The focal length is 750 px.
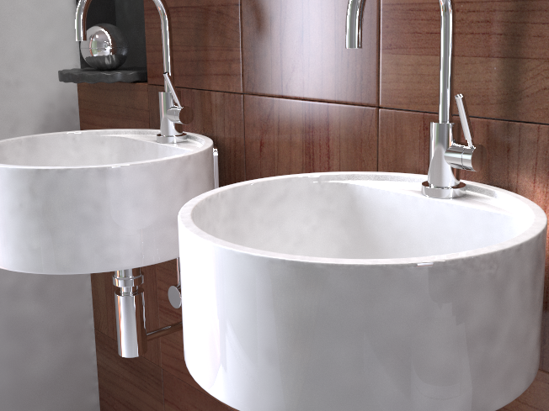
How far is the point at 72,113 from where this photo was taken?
1789mm

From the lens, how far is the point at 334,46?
3.70 feet

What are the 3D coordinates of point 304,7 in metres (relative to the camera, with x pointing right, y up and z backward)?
(0.05, 0.31, -1.16)

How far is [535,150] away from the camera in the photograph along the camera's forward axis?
902mm

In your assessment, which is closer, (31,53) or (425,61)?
(425,61)

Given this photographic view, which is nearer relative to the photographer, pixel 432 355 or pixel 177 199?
pixel 432 355

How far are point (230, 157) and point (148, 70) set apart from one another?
12.0 inches

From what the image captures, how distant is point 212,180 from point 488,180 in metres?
0.53

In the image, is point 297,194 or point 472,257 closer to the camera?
point 472,257

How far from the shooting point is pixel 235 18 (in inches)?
51.1

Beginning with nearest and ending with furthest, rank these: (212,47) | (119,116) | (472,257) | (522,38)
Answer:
1. (472,257)
2. (522,38)
3. (212,47)
4. (119,116)

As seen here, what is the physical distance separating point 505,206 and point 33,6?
1224mm

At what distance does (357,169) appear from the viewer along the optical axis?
114cm

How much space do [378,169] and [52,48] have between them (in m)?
0.96

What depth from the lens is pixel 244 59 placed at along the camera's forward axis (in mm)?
1296

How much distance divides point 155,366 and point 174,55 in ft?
2.34

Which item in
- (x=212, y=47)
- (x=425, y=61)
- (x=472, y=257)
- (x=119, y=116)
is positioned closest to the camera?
(x=472, y=257)

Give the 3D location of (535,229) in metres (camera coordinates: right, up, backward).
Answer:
(0.27, -0.02, -0.75)

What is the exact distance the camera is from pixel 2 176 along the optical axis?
3.78ft

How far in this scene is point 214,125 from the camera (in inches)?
55.0

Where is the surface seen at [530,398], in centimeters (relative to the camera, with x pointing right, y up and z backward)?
(33, -25, -98)

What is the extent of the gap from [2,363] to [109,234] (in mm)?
803

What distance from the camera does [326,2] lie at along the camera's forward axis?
1.13 meters
